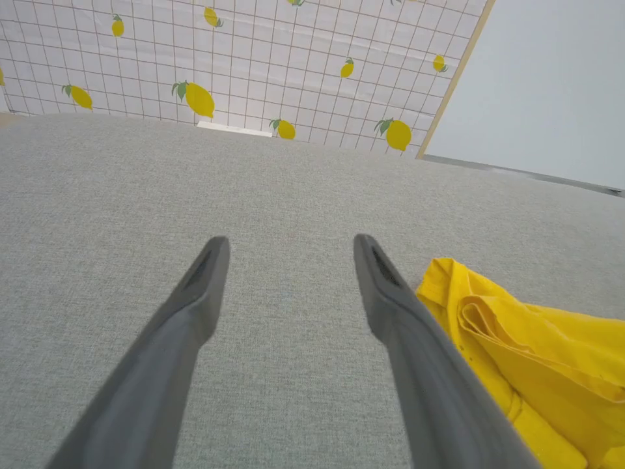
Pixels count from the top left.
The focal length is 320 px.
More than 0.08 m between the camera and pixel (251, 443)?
Yes
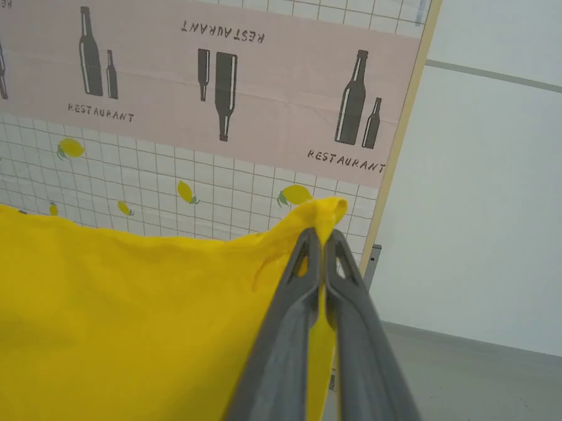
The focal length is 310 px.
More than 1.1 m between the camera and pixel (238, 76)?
No
